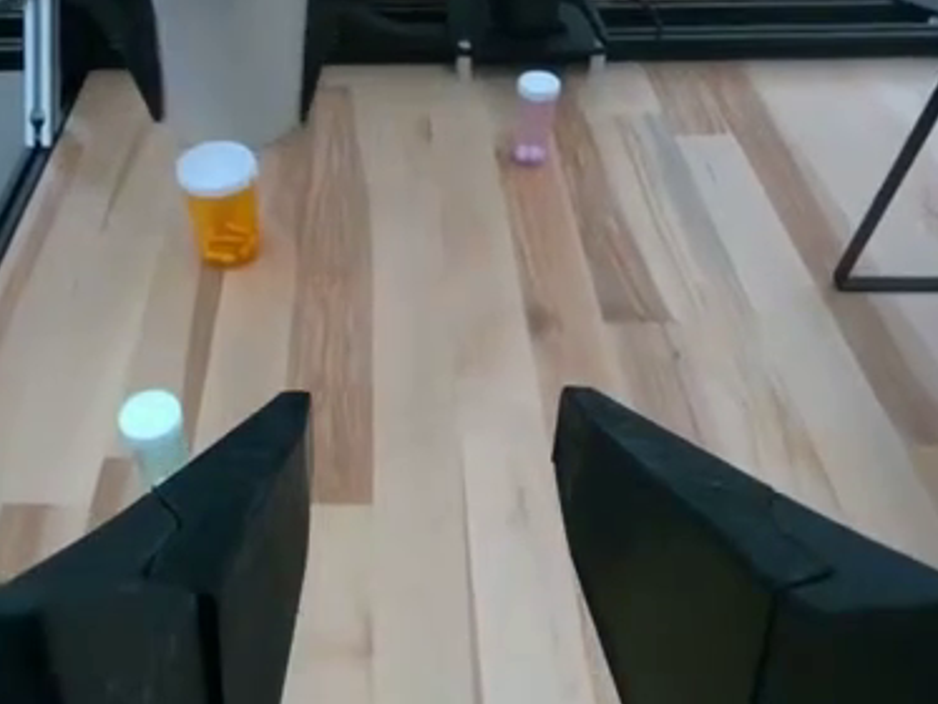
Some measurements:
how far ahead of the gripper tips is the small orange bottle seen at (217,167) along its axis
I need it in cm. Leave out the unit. 36.1
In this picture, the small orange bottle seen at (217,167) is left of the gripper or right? left
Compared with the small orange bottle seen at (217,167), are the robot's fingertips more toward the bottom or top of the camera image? bottom
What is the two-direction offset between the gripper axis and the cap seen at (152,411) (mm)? 99 to the left, then 116 down
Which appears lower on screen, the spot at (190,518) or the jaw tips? the spot at (190,518)
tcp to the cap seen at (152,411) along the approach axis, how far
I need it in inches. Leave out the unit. 8.3
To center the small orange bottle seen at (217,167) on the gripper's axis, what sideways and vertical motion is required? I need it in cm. 9.2 to the left, then 4.3 down
